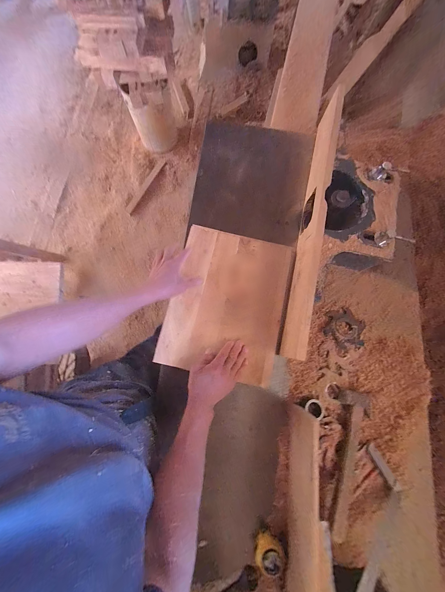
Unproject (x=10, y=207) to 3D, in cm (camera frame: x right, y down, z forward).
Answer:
(-161.4, -67.0, 160.3)

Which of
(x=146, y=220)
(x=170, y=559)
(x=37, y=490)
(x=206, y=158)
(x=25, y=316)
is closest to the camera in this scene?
(x=37, y=490)

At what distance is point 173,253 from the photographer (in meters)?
0.509

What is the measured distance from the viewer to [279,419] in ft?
1.713

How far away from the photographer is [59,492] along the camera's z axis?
18.9 cm

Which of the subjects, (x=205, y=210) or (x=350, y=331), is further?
(x=205, y=210)

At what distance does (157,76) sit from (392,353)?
5.314 ft

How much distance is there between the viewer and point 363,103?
160.2 centimetres

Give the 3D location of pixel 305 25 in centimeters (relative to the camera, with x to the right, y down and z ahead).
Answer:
(32.8, -106.7, 83.2)

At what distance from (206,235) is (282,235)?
0.228 m

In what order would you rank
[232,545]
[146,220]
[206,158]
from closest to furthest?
1. [232,545]
2. [206,158]
3. [146,220]

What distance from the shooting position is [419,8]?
1.136 m

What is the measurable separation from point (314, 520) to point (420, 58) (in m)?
2.366

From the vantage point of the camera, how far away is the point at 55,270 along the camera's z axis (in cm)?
62.3

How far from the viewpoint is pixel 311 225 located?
542mm

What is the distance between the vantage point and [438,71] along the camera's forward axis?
1.346 metres

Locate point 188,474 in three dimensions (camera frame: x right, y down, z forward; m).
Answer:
(-0.057, 0.293, 0.347)

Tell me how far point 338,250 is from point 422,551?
2.266 feet

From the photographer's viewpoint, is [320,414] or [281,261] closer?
[320,414]

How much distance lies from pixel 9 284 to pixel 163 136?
1499 millimetres

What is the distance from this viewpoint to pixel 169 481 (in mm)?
336

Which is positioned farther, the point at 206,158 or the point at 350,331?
the point at 206,158

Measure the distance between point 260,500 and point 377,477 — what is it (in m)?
0.281
